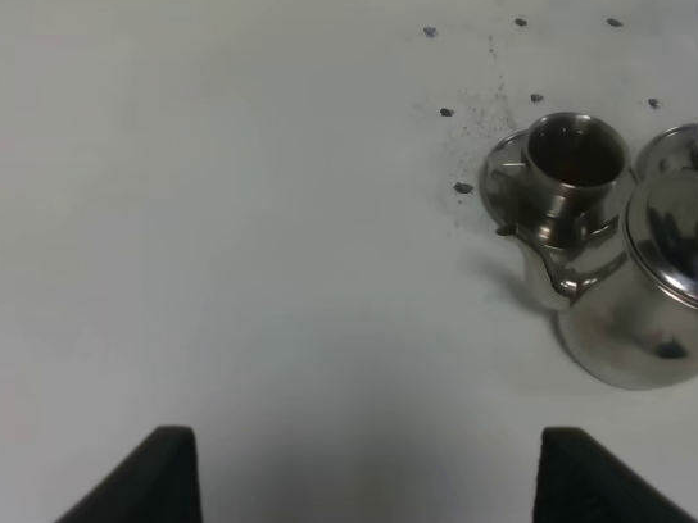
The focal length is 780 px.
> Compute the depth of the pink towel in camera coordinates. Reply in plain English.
This photo doesn't show any pink towel.
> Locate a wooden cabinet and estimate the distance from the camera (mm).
I can't find the wooden cabinet in this picture.
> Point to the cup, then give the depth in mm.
571,159, 447 mm
